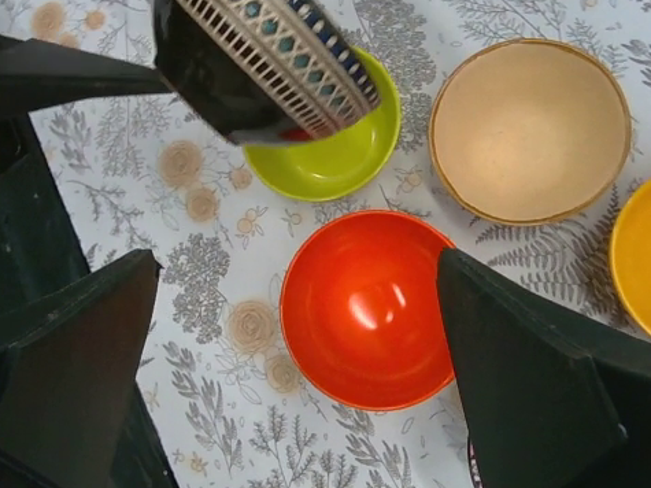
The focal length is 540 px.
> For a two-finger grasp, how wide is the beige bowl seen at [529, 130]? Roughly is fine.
Approx. 11 centimeters
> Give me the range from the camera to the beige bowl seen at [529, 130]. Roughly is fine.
Approx. 36 centimeters
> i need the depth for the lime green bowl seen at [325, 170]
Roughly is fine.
Approx. 40 centimeters
